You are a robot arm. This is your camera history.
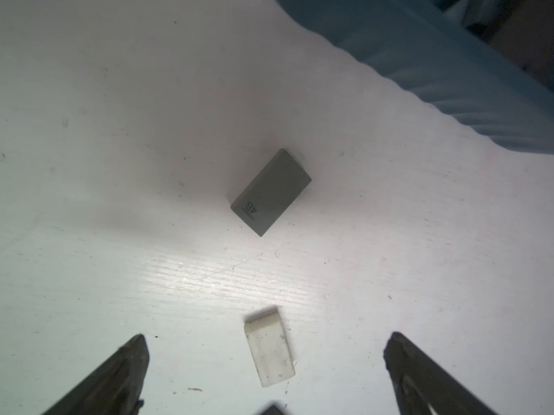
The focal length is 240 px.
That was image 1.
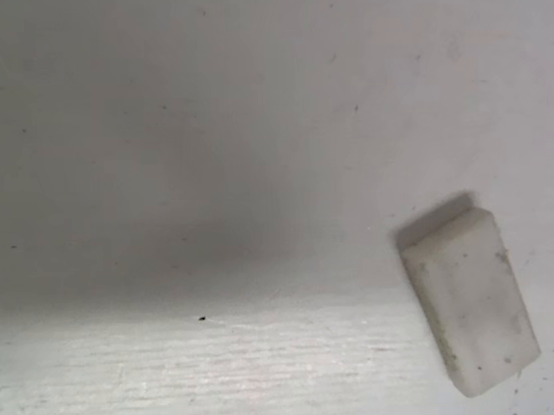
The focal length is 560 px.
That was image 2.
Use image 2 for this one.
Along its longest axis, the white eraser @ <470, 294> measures 4.9 cm.
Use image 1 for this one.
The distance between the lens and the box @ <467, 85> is 10.2 cm.
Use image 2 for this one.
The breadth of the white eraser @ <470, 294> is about 2.6 cm.
